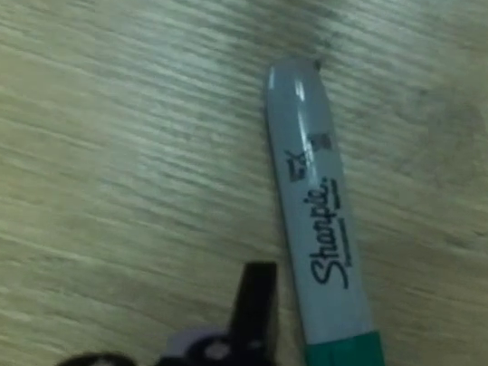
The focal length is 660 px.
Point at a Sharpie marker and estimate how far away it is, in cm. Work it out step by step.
Location: (342, 339)
Edge pixels: (289, 248), (356, 236)
Size in the image = √((356 - 289)² + (248 - 236)²) = 68 px
Actual size ≈ 2.0 cm
Distance from the camera = focal length · actual size / size in the image = 660 · 2.0 / 68 = 19.4 cm
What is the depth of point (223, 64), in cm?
21.3
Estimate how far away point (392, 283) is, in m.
0.21
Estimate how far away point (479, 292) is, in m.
0.21
